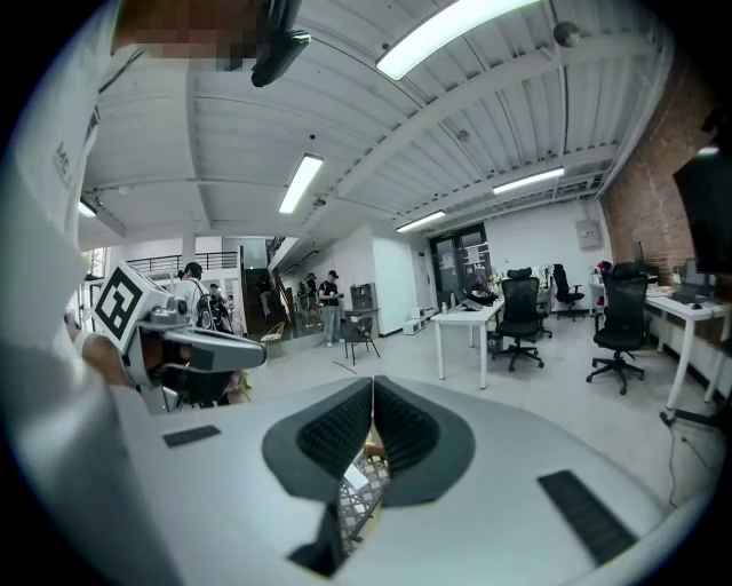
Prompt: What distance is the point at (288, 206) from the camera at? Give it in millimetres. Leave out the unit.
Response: 2155

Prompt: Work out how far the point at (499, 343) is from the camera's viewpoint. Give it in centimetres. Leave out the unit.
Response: 209.0

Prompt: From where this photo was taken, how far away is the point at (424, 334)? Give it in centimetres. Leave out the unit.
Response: 365.6

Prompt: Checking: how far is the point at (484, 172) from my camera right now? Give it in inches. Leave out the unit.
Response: 91.4

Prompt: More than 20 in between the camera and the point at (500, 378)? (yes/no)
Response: yes

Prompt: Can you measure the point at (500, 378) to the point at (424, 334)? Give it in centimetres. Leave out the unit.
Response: 214.2

